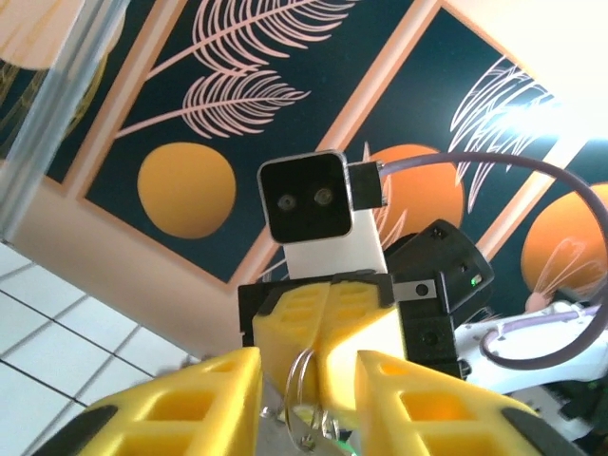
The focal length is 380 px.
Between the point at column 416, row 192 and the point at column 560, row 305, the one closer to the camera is the point at column 560, row 305.
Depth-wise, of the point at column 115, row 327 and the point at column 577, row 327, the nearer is the point at column 577, row 327.
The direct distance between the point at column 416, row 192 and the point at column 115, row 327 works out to 56.8 cm.
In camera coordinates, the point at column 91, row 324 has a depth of 58.3 cm.
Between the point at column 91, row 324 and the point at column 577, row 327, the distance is 63.6 cm.
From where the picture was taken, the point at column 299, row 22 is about 61.8 cm away.
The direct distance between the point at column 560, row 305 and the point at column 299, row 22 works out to 55.2 cm.
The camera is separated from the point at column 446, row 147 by 66.7 cm.
